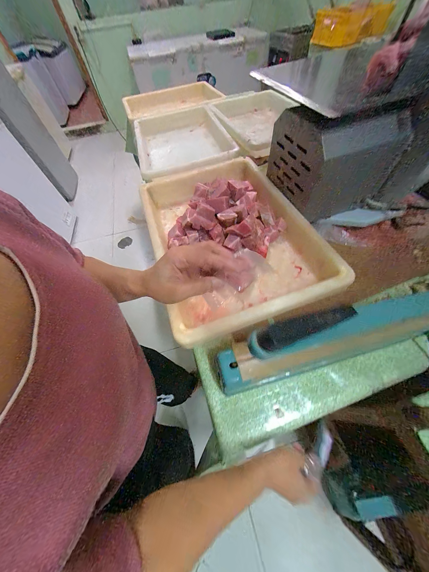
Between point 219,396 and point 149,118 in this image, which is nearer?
point 219,396

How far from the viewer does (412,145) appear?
433 mm

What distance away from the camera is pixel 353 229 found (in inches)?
23.14

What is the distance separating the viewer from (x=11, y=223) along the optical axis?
0.186 m

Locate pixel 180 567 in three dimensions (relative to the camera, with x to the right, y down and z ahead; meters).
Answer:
(-0.035, 0.285, 0.193)

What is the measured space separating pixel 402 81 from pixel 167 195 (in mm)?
623

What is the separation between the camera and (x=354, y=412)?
0.479m

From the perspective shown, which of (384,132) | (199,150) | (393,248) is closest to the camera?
(384,132)

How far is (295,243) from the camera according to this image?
542mm

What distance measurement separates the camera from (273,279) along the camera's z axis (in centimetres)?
51.1

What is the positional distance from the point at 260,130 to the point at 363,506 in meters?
1.448

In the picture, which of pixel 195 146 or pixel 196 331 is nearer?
pixel 196 331

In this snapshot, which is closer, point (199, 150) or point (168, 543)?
point (168, 543)

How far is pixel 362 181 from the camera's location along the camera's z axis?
0.528 m

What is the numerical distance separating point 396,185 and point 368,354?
457 millimetres

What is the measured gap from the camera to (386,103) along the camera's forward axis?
0.375 m

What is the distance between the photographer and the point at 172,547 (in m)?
0.199

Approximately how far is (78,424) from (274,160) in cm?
74.0

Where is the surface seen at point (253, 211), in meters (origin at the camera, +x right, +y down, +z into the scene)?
(0.117, -0.221, 0.568)

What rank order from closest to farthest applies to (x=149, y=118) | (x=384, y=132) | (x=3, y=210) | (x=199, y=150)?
(x=3, y=210) < (x=384, y=132) < (x=199, y=150) < (x=149, y=118)

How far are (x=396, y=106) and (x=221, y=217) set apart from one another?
419mm

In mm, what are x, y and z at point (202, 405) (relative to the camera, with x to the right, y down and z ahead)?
(-71, 707, 1128)

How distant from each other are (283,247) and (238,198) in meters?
0.215
